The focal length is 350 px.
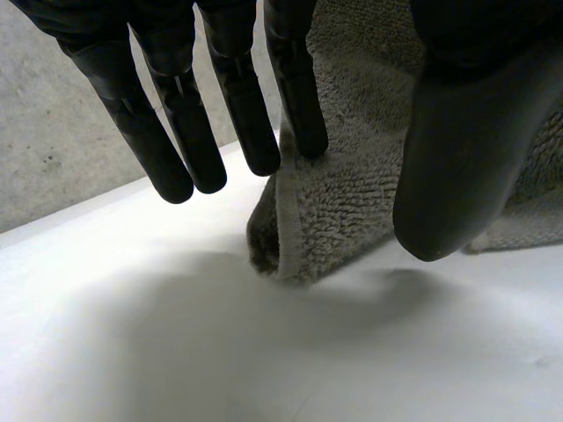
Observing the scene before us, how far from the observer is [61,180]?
522 millimetres

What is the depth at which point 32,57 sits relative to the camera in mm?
493

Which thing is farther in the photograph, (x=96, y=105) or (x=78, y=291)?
(x=96, y=105)

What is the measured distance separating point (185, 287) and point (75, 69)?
0.503 meters

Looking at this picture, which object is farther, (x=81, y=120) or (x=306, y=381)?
(x=81, y=120)

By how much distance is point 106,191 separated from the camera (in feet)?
1.869

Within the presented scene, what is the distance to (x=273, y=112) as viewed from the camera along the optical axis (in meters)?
0.900

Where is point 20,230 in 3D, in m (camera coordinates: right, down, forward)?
(-0.339, 0.022, 0.443)

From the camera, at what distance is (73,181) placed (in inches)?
21.03

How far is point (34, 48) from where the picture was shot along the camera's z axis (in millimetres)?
495

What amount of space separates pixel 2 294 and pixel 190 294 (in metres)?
0.167

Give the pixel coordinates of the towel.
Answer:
[343,202]

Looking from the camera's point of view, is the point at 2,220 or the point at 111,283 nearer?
the point at 111,283

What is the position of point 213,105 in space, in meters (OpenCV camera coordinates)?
(-0.150, -0.235, 0.748)

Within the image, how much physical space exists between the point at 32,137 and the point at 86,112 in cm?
8.9

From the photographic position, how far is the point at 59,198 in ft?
1.702

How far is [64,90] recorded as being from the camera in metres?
0.524

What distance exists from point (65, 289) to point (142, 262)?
0.177 ft
